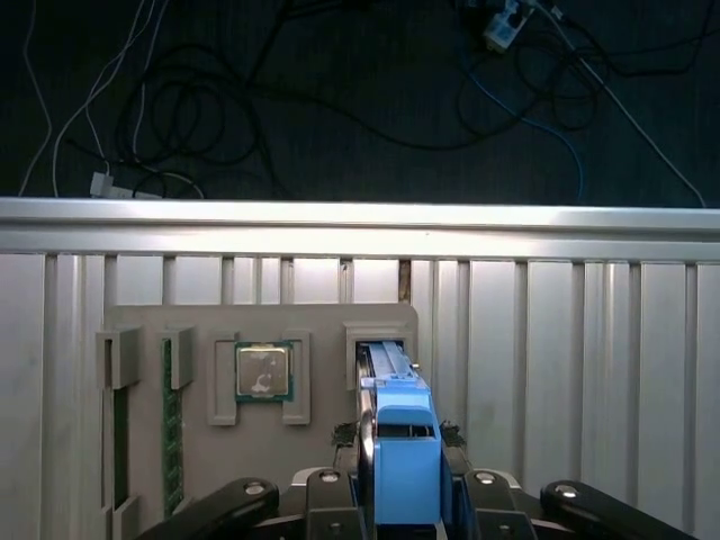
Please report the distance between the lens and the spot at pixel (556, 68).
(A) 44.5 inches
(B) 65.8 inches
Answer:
A
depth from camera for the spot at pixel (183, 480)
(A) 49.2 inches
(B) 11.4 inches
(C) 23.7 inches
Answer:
B
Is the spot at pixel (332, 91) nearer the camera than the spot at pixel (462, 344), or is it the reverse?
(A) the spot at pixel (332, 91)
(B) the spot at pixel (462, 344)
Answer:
B
